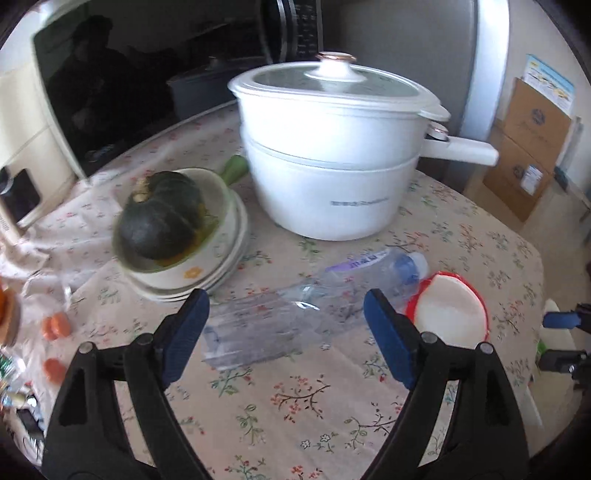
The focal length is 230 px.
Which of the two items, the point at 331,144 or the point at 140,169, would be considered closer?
the point at 331,144

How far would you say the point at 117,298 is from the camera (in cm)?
23.5

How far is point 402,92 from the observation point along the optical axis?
6.89 inches

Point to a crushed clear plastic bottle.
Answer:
(310, 306)

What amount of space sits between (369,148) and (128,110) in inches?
11.55

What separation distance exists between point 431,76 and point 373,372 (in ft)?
1.750

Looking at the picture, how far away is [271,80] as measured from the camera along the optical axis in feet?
0.632

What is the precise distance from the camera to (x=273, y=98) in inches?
6.24

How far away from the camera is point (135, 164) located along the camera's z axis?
28.6 cm

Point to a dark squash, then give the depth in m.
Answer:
(162, 218), 0.188 m

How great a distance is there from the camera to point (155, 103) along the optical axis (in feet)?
0.774

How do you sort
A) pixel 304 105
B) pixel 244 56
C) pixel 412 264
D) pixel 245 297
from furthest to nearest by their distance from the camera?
pixel 244 56, pixel 245 297, pixel 412 264, pixel 304 105

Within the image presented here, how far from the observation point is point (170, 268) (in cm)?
18.2

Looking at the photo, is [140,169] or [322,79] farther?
[140,169]

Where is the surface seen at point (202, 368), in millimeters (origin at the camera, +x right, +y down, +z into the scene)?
(-83, 134, 187)

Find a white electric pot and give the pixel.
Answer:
(332, 155)

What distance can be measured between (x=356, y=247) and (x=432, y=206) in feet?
0.533

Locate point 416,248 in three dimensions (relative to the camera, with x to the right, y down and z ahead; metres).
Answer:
(0.169, 0.019, 0.261)

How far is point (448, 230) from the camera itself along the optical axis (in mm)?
274

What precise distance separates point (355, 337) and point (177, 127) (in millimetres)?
373
